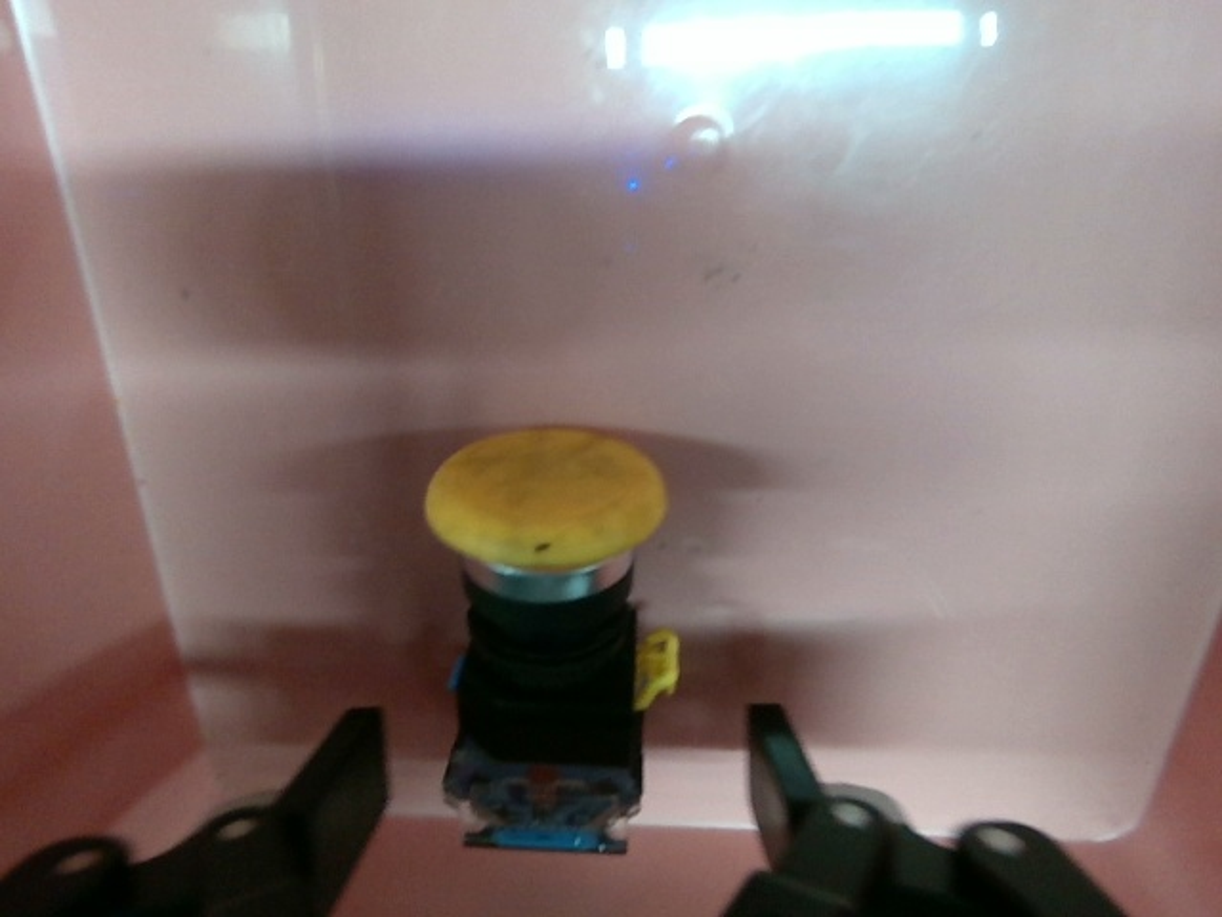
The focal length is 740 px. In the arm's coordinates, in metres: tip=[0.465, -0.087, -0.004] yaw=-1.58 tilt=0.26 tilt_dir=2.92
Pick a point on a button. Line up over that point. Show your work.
Button: pixel (547, 631)
Where the gripper would land: (566, 730)
Error right in the image: about 0.002 m
Error up in the image: about 0.046 m
Image right, in the arm's axes = (cos(yaw), sin(yaw)) = (cos(-1.58), sin(-1.58)) = (-0.009, -1.000)
Image up, in the arm's axes = (-sin(yaw), cos(yaw)) = (1.000, -0.009)
Move = error right * image right + error up * image up = 0.002 * (-0.009, -1.000) + 0.046 * (1.000, -0.009) = (0.046, -0.002) m
New position = tip + move = (0.465, -0.087) + (0.046, -0.002) = (0.511, -0.089) m
Distance to move = sqrt(0.046^2 + (-0.002)^2) = 0.046 m
Already lined up (within 0.02 m)? 0.046 >= 0.02, so no
